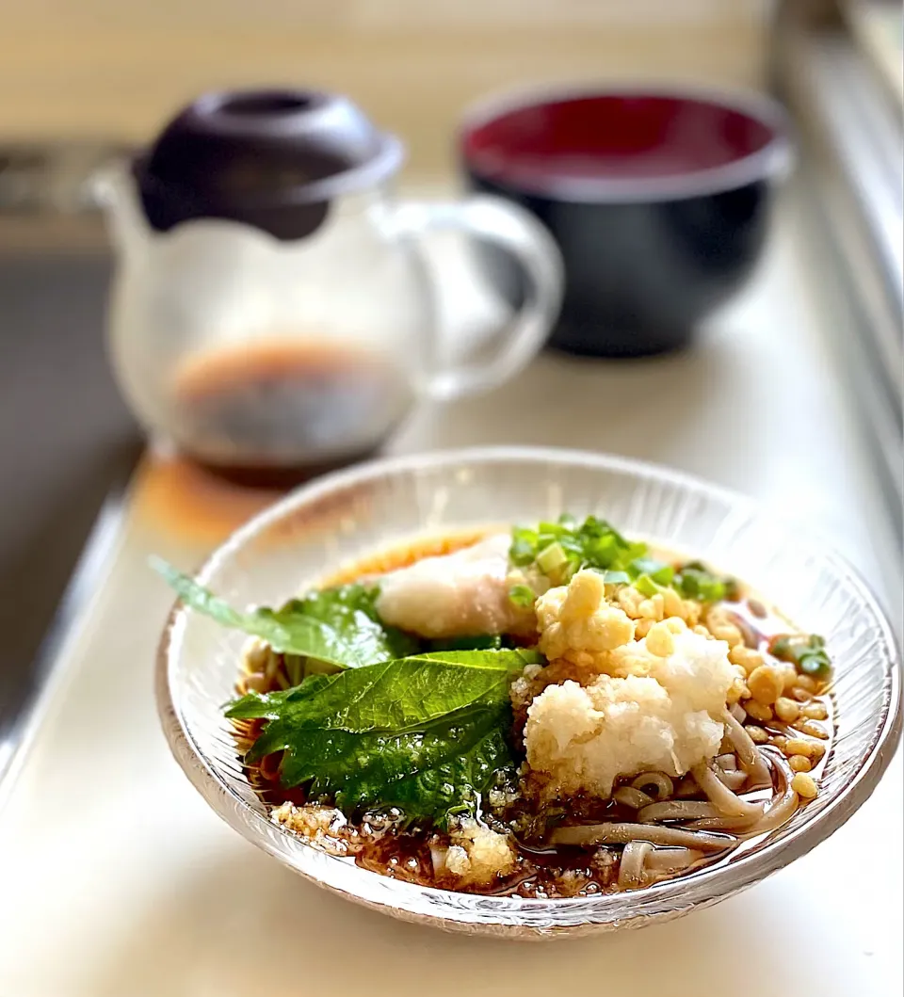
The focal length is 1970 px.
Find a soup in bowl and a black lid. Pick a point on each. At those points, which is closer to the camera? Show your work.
Soup in bowl: pixel (526, 689), depth ~ 51.1 cm
Black lid: pixel (262, 159), depth ~ 63.0 cm
Comparison: 51.1 < 63.0
Closer to the camera: soup in bowl
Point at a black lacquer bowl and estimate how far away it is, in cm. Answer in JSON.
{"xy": [632, 202], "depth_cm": 69.7}
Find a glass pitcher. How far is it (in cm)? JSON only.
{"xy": [294, 286], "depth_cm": 65.6}
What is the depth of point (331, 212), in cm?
64.1
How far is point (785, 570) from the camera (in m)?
0.584
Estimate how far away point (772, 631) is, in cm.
56.7
